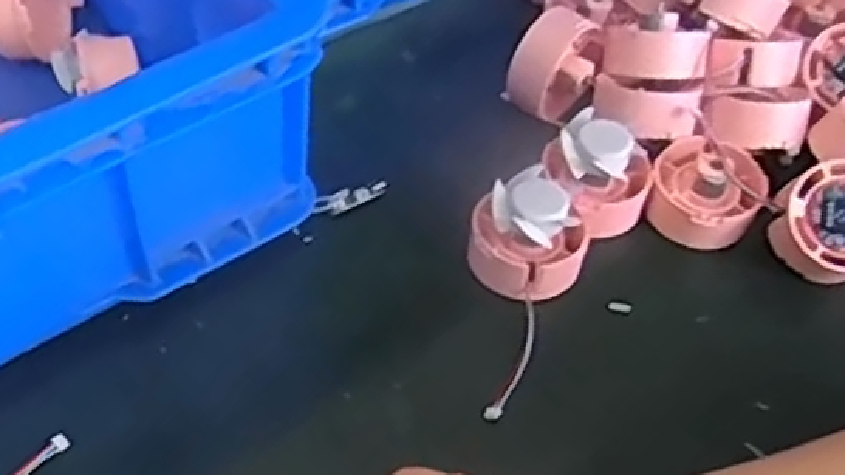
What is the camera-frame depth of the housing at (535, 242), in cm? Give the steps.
Opposite edges: (538, 164), (538, 303)
True size across the view: about 6.5 cm
Apparent size = 303 - 164 = 139 px
Focal length: about 980 px
Distance = focal length * true size / apparent size = 980 * 6.5 / 139 = 45.8 cm
